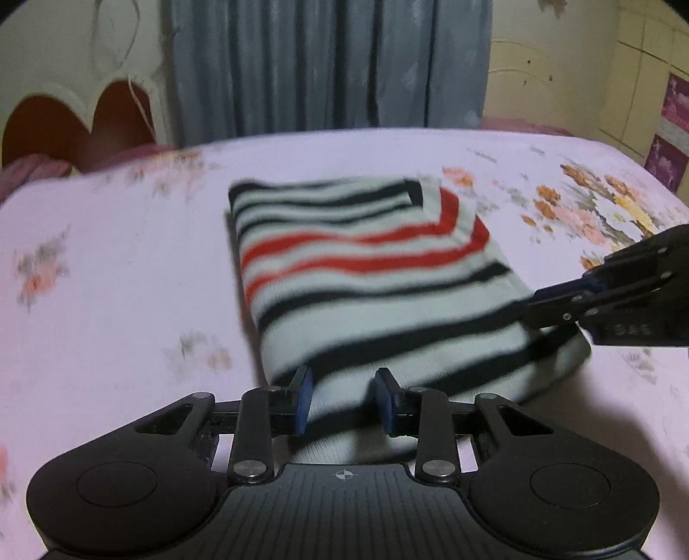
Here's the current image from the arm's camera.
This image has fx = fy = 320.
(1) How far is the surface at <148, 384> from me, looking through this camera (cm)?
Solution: 14 cm from the camera.
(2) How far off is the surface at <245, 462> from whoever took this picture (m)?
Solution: 0.06 m from the camera.
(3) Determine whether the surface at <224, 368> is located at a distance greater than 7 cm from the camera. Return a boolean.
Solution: True
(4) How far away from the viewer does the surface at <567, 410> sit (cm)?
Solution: The depth is 14 cm.
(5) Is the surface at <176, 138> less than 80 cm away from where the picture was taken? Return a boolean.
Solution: False
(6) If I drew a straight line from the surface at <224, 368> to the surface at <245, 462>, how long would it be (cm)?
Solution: Estimated: 10 cm.
